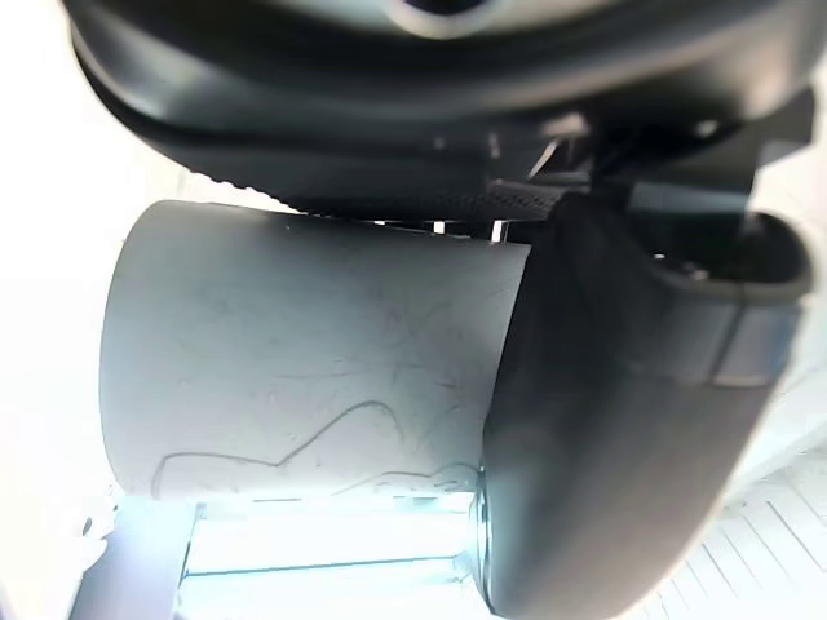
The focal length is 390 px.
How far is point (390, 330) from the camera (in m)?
0.080
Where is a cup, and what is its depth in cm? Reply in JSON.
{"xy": [312, 375], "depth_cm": 7.6}
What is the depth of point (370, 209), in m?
0.082
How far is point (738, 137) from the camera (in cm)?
4.2
